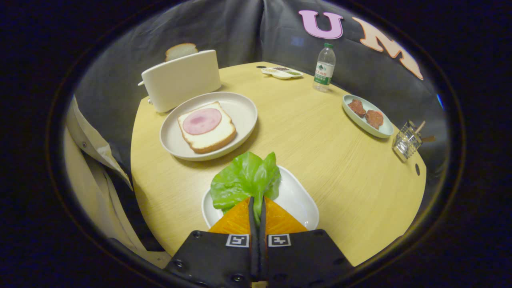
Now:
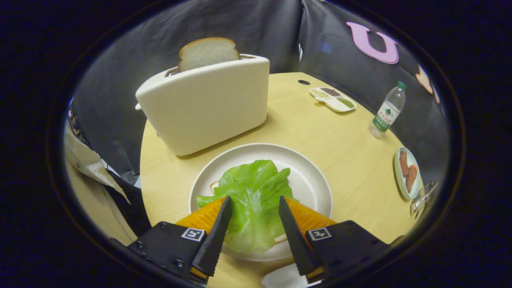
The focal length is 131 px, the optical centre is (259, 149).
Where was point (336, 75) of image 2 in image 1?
[292, 58]
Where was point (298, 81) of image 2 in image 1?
[256, 66]
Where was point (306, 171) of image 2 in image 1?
[240, 104]
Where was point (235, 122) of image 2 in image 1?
[198, 88]
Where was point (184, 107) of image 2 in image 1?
[169, 79]
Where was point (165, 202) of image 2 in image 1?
[149, 140]
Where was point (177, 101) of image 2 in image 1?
[166, 76]
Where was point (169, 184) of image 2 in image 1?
[154, 130]
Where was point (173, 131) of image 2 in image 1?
[162, 94]
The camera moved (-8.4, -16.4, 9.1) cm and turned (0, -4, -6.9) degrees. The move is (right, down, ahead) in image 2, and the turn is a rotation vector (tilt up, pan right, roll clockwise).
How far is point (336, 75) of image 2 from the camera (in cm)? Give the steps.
Same point in image 1: (292, 58)
Lens distortion: too large to triangulate
Estimated depth ~ 49.2 cm
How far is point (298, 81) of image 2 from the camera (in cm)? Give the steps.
Same point in image 1: (256, 66)
Lens distortion: too large to triangulate
Estimated depth ~ 48.3 cm
